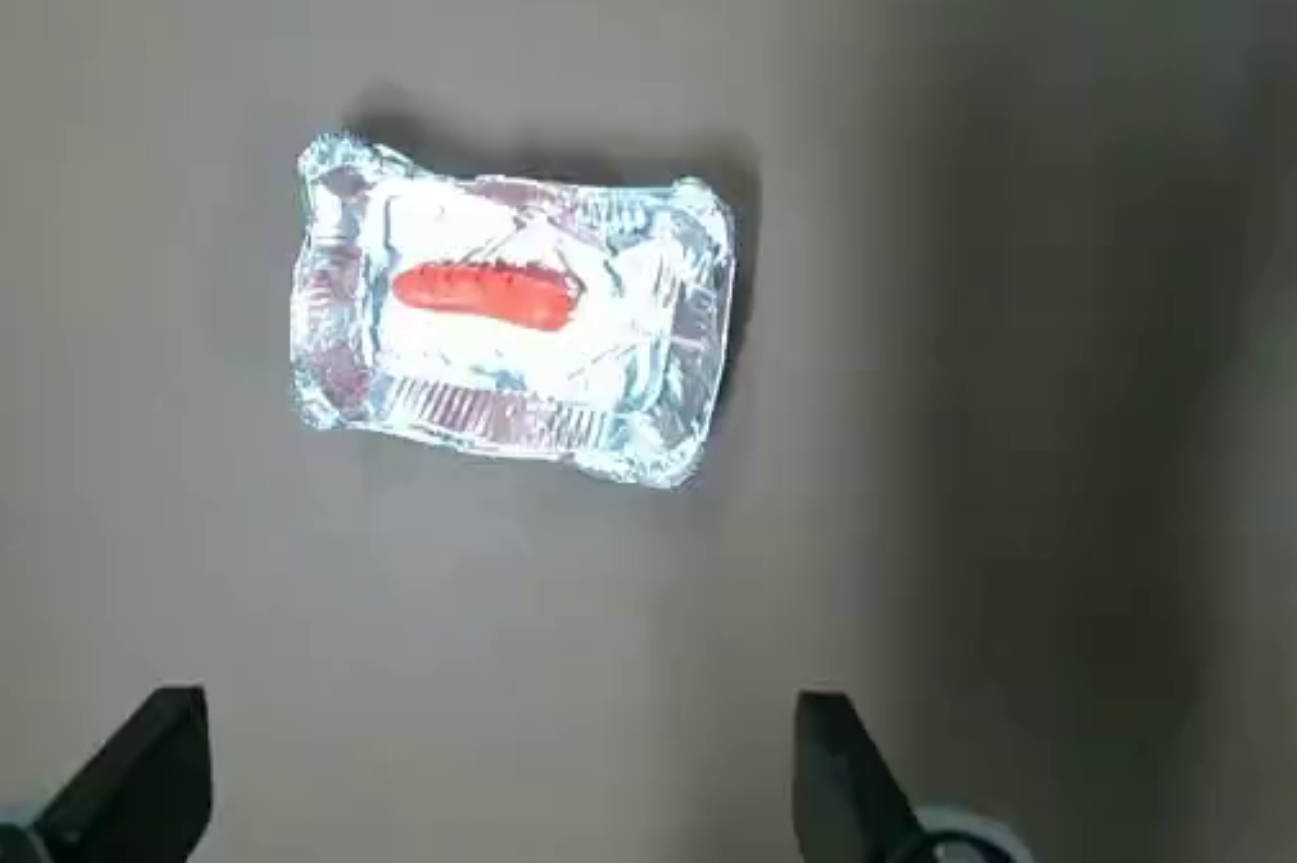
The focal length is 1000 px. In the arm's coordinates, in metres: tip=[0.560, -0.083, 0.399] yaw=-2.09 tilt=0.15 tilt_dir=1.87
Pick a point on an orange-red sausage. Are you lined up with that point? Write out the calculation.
Orange-red sausage: pixel (538, 299)
Spot straight below the gripper: (631, 312)
Error right in the image: about -0.049 m
Error up in the image: about 0.007 m
Image right, in the arm's axes = (cos(yaw), sin(yaw)) = (cos(-2.09), sin(-2.09)) = (-0.496, -0.868)
Image up, in the arm's axes = (-sin(yaw), cos(yaw)) = (0.868, -0.496)
Move = error right * image right + error up * image up = -0.049 * (-0.496, -0.868) + 0.007 * (0.868, -0.496) = (0.030, 0.039) m
New position = tip + move = (0.560, -0.083) + (0.030, 0.039) = (0.590, -0.044) m
Distance to move = sqrt(0.030^2 + 0.039^2) = 0.049 m
Lined up (within 0.02 m)? 0.049 >= 0.02, so no
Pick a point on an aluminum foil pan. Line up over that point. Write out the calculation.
Aluminum foil pan: pixel (486, 317)
Spot straight below the gripper: (631, 312)
Error right in the image: about -0.078 m
Error up in the image: about -0.004 m
Image right, in the arm's axes = (cos(yaw), sin(yaw)) = (cos(-2.09), sin(-2.09)) = (-0.496, -0.868)
Image up, in the arm's axes = (-sin(yaw), cos(yaw)) = (0.868, -0.496)
Move = error right * image right + error up * image up = -0.078 * (-0.496, -0.868) + (-0.004) * (0.868, -0.496) = (0.035, 0.070) m
New position = tip + move = (0.560, -0.083) + (0.035, 0.070) = (0.595, -0.013) m
Distance to move = sqrt(0.035^2 + 0.070^2) = 0.078 m
Lined up to begin with (within 0.02 m)? 0.078 >= 0.02, so no
